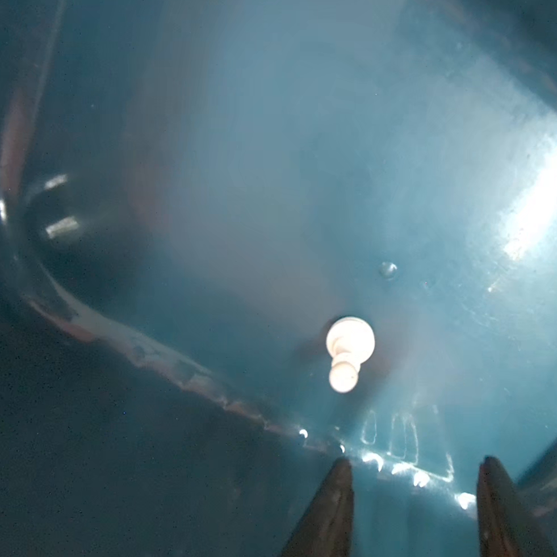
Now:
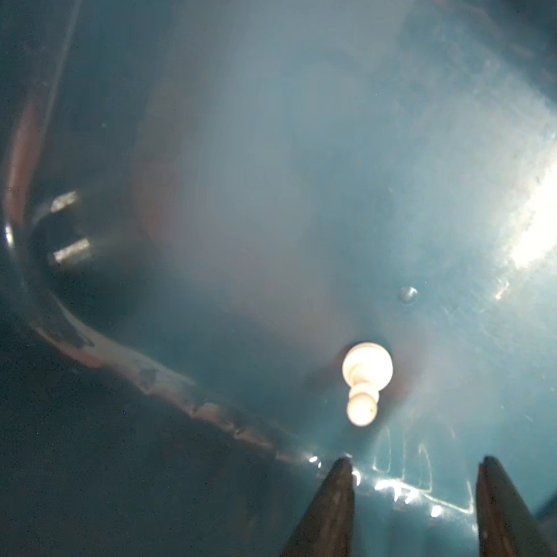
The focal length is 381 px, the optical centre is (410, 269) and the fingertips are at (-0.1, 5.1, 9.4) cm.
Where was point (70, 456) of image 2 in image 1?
[64, 422]
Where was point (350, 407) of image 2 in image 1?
[332, 375]
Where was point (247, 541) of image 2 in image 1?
[235, 509]
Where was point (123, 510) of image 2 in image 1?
[116, 474]
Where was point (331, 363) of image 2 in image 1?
[316, 337]
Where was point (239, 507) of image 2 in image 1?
[228, 476]
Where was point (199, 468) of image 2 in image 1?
[189, 438]
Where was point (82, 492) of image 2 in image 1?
[76, 456]
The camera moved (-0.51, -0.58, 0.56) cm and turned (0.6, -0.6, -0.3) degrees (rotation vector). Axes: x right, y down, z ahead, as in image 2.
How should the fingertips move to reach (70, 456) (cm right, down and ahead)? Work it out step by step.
Same point in image 1: (64, 422)
Lens distortion: small, but non-square pixels can throw off triangulation
Depth: about 10.1 cm
Right of the camera: about -9.0 cm
Down from the camera: about 4.6 cm
From the fingertips = (right, down, depth) - fingertips = (-9.0, 4.6, 10.1) - (-0.1, 5.1, 9.4) = (-8.9, -0.5, 0.7) cm
Would closing now pinch that exact spot? no
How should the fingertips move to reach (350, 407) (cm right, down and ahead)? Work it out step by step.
Same point in image 1: (332, 375)
Lens distortion: small
Corrected for the turn = (332, 375) rotated by (-0.6, 0.6, 0.3) degrees = (335, 379)
Disparity in y = 379 - 407 = -28 px
Pixels from centre = 379 - 269 = 110 px
Depth = (focal length * move down - pixels from centre * move ahead) / disparity = (381 * (-0.58) - 110 * 0.56) / (-28) = (-220.98 - 61.6) / (-28) = -282.58 / (-28) = 10.1 cm
Right of the camera: about -1.6 cm
Down from the camera: about 3.4 cm
From the fingertips = (right, down, depth) - fingertips = (-1.6, 3.4, 10.1) - (-0.1, 5.1, 9.4) = (-1.5, -1.7, 0.7) cm
Would closing now pinch that exact spot? maybe
